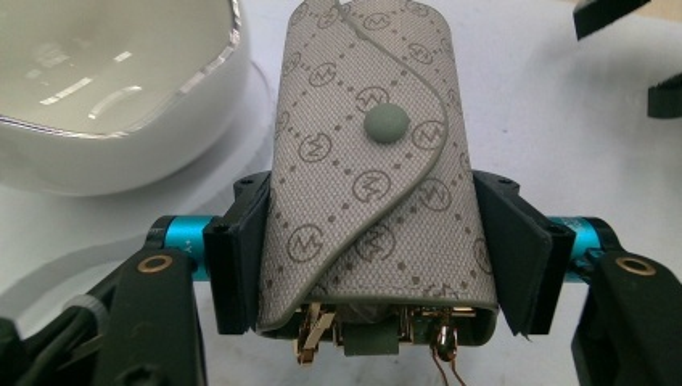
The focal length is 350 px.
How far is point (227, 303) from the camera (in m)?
0.069
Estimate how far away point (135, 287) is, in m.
0.059
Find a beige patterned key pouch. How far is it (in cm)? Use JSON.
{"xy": [375, 253], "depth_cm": 6.8}
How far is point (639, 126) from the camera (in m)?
0.211
